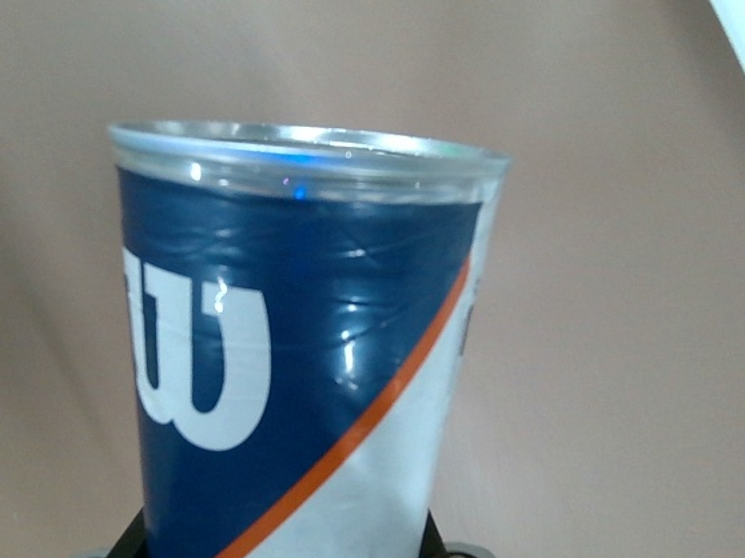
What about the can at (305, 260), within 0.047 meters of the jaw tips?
No
